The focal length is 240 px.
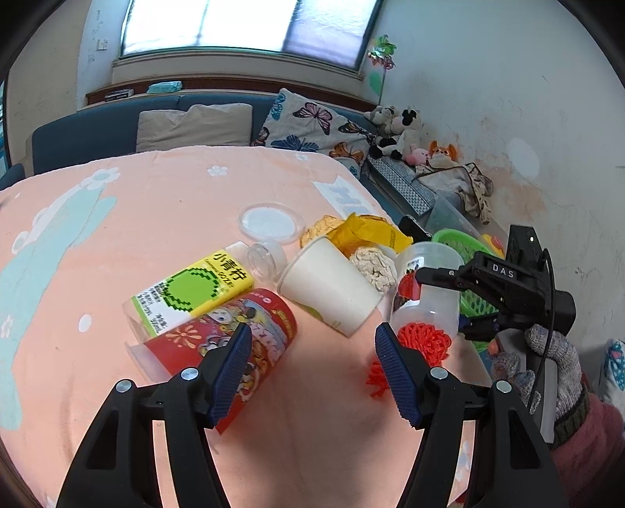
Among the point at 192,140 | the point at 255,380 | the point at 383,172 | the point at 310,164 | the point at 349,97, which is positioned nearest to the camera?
the point at 255,380

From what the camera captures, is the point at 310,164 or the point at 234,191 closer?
the point at 234,191

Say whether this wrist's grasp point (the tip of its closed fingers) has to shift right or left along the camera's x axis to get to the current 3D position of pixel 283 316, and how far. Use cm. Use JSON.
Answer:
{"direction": "left", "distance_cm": 2.1}

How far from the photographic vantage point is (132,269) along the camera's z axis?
0.220m

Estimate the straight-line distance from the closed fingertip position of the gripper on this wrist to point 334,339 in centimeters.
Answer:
11.2

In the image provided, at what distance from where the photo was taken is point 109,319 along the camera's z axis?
17.3 cm

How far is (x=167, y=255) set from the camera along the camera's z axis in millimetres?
249

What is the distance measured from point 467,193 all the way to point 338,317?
103.8 centimetres

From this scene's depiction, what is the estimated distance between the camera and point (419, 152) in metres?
1.105

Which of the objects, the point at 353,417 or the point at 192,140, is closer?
the point at 353,417

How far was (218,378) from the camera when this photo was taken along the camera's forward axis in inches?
2.80

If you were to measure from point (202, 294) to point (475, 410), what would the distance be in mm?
191

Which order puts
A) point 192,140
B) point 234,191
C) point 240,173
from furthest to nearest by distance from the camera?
point 192,140 > point 240,173 > point 234,191

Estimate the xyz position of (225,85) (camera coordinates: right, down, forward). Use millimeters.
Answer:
(-521, -1086, 1080)

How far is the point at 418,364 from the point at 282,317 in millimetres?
115

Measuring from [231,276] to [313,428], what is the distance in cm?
14.8

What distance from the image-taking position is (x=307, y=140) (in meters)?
1.083

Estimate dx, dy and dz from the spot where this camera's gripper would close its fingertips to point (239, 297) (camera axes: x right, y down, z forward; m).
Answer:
(-0.056, -0.010, 0.048)

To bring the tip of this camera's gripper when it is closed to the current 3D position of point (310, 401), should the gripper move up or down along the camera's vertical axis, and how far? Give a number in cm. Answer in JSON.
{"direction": "down", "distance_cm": 8.2}

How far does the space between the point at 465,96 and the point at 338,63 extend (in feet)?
4.035

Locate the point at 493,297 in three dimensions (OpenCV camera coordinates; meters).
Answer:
(0.177, 0.032, 0.184)

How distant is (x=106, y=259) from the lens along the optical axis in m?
0.217

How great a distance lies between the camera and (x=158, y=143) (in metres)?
0.859

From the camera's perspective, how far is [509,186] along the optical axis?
76.0 cm

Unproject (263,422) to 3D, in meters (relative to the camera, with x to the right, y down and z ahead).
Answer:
(-0.039, 0.126, 0.160)

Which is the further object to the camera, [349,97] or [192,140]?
[349,97]

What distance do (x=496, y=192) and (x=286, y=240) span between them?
1.067 metres
